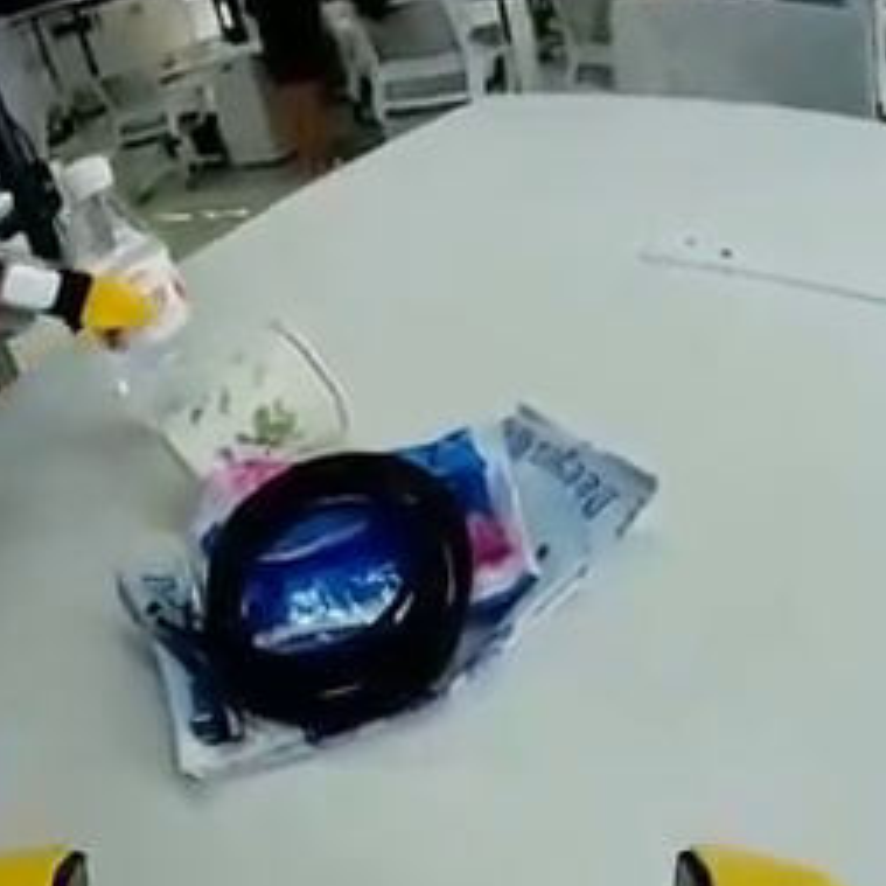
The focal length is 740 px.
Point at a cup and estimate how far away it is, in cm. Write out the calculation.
Position in the image: (260, 400)
Edge pixels: (174, 447), (332, 372)
Size in pixels = √((332 − 174)² + (447 − 372)²) = 175 px
Real size ≈ 8.6 cm
Depth = focal length × real size / size in pixels = 740 × 8.6 / 175 = 36.4 cm
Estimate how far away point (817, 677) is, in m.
0.226
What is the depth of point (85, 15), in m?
4.121
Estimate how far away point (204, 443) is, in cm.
34.2
